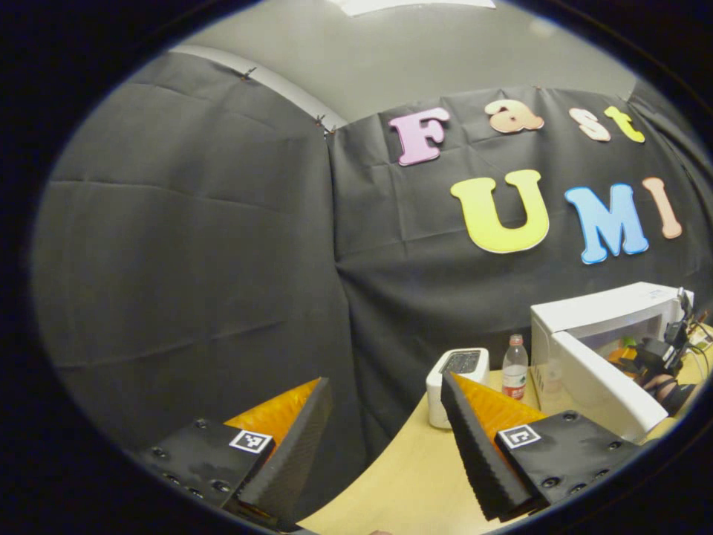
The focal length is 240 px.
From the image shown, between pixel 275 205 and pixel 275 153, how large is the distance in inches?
10.64

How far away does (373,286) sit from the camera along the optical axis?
88.6 cm

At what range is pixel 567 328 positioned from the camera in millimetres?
318

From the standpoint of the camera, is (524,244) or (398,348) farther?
(398,348)

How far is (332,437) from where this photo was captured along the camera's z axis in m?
0.660

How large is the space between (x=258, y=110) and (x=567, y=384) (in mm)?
1359

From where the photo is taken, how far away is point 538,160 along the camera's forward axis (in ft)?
2.071

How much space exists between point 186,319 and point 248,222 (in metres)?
0.369

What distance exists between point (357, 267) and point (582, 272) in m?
0.856

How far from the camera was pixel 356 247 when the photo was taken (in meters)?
0.939

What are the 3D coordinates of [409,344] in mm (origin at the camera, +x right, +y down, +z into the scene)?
(195, 329, 833)

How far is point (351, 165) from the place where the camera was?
1047mm

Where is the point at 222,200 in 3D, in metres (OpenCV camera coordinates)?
(-0.399, -0.219, 0.595)

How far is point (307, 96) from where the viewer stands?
73.02 inches

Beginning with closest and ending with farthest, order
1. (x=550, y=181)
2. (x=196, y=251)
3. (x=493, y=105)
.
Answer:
(x=196, y=251), (x=550, y=181), (x=493, y=105)

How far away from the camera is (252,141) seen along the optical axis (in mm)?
707

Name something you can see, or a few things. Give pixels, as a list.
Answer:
- microwave [606,307]
- wooden table [398,483]
- water bottle [514,365]

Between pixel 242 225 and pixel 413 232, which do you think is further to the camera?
pixel 413 232
